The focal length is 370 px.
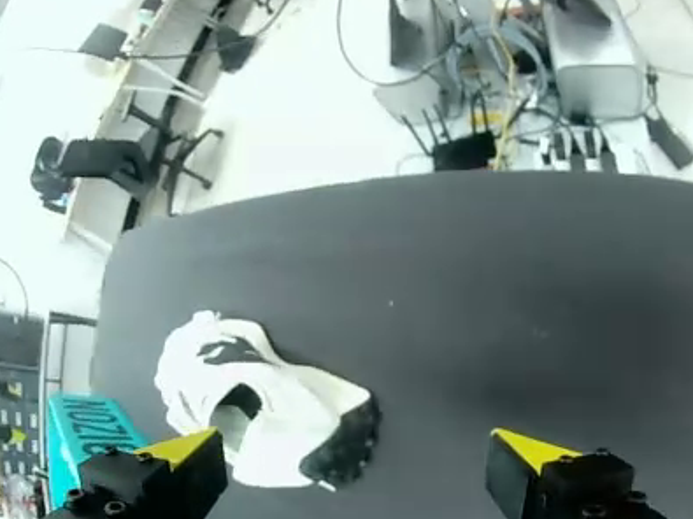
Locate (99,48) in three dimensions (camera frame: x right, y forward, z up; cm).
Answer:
(-200.4, 215.0, 177.7)

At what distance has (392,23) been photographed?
2.876 ft

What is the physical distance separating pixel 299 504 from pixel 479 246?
28.6cm

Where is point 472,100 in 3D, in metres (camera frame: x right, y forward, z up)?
(0.372, 1.000, 0.486)

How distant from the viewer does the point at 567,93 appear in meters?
0.764

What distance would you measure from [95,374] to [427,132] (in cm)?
120.5

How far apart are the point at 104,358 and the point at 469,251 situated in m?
0.852

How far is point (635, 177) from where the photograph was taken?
202mm

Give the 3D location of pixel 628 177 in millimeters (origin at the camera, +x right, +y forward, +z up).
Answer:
(200, 205, 64)

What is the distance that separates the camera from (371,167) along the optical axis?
138.4cm

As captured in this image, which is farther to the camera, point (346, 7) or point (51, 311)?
point (51, 311)

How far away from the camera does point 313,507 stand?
0.938 feet

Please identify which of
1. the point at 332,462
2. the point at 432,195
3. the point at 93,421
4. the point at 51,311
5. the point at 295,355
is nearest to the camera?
the point at 332,462

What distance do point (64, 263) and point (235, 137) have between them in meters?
1.810

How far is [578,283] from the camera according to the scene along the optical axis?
0.700ft

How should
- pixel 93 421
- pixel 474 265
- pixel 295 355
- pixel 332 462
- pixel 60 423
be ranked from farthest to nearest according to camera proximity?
pixel 93 421 > pixel 60 423 > pixel 295 355 > pixel 474 265 > pixel 332 462

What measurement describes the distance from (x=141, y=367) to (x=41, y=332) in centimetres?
227.3

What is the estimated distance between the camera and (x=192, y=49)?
3289 mm

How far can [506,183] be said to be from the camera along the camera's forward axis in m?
0.266

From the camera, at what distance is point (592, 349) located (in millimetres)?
196

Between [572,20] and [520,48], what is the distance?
0.180 meters

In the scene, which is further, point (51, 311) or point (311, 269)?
point (51, 311)

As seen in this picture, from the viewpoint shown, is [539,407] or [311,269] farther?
[311,269]
